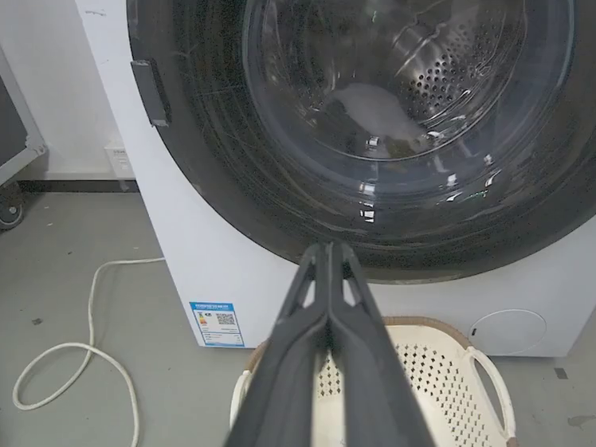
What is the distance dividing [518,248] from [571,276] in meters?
0.144

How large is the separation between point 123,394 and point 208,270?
0.928ft

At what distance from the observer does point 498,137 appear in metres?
0.405

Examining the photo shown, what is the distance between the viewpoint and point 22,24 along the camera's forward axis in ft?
3.175

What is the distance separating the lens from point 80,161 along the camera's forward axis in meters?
1.176

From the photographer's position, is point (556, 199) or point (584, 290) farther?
point (584, 290)

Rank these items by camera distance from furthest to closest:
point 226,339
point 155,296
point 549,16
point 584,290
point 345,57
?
1. point 155,296
2. point 226,339
3. point 584,290
4. point 345,57
5. point 549,16

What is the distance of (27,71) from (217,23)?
3.061 ft

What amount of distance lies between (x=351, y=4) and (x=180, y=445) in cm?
61.6

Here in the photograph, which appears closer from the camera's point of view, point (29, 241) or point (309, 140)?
point (309, 140)

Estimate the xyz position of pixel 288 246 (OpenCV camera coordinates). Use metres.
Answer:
(-0.011, 0.028, 0.464)

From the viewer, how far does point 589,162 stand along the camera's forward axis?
0.340 metres

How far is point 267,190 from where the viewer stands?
0.439m

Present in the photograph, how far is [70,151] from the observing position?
116.1 cm

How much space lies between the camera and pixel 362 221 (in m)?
0.444

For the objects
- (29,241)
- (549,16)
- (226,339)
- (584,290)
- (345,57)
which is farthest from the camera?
(29,241)

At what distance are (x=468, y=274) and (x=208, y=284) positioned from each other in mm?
360

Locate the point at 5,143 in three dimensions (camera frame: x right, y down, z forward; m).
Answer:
(-0.739, -0.202, 1.034)

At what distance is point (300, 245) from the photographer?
0.455m

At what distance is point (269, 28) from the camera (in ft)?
1.268

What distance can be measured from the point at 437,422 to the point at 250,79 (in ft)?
1.686

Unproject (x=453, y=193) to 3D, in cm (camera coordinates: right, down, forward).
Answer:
(17.3, -3.3, 42.0)

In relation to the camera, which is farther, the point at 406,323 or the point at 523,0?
the point at 406,323
